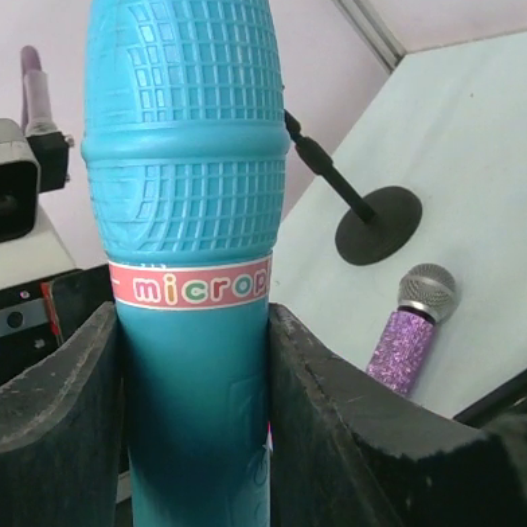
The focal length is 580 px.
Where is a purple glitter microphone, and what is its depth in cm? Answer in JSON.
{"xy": [426, 296], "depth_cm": 51.4}
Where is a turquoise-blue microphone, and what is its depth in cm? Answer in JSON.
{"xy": [184, 147], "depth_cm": 10.8}
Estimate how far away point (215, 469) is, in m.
0.125
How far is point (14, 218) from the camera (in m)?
0.207
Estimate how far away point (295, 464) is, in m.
0.096
